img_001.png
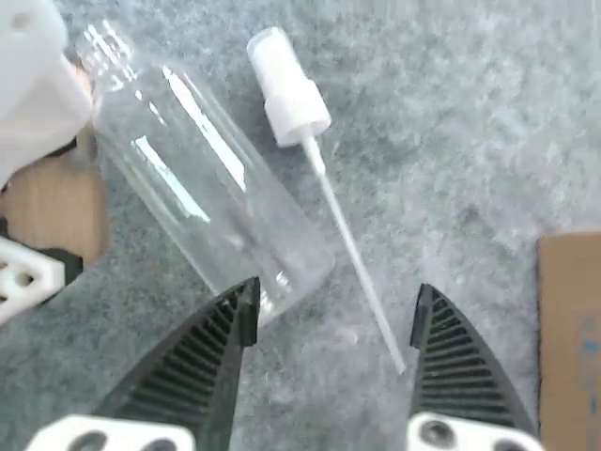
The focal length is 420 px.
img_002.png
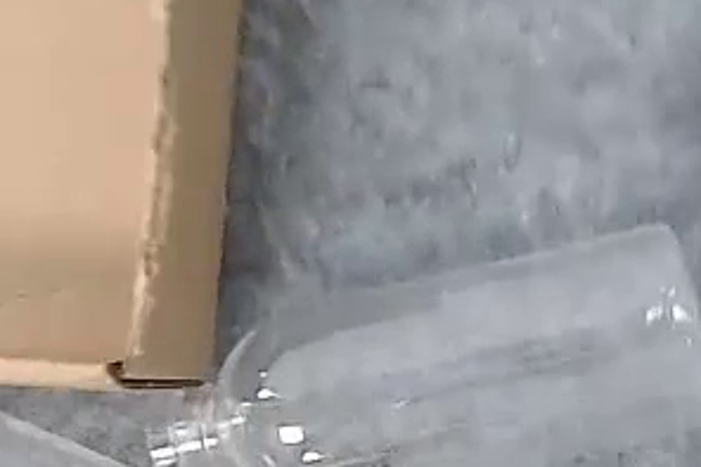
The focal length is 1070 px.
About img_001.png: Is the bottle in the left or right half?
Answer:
left
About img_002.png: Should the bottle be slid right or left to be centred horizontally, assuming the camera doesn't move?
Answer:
left
